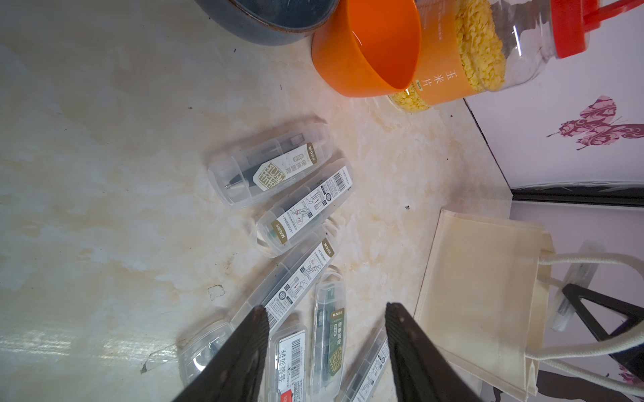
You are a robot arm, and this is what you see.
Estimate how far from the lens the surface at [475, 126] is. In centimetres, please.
55.5 centimetres, roughly.
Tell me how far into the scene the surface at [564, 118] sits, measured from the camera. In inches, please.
The surface at [564, 118] sits about 20.8 inches away.
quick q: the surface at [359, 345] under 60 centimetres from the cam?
yes
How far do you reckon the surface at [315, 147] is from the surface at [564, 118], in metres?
Looks like 0.652 metres.
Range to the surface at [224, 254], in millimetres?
Estimated at 205 millimetres.
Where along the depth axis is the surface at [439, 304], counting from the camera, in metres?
It's roughly 0.389 metres from the lens.
